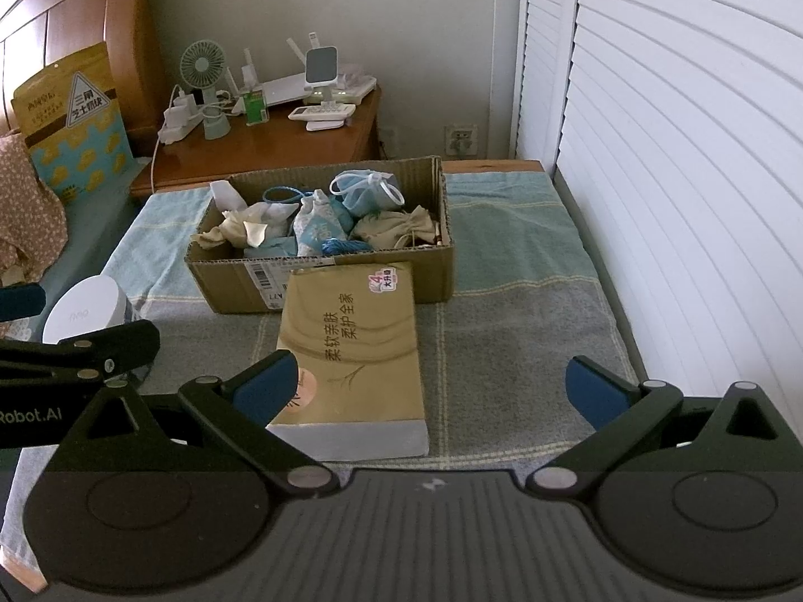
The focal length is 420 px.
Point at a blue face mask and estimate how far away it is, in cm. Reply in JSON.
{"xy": [364, 189], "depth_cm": 35.6}
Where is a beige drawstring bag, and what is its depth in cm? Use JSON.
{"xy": [391, 225], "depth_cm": 37.9}
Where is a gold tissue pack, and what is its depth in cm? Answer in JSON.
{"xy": [350, 352], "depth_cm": 25.0}
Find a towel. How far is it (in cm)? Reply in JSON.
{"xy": [515, 280], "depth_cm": 37.1}
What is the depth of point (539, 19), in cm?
68.5
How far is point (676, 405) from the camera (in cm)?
7.5
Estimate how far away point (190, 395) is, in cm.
7.5
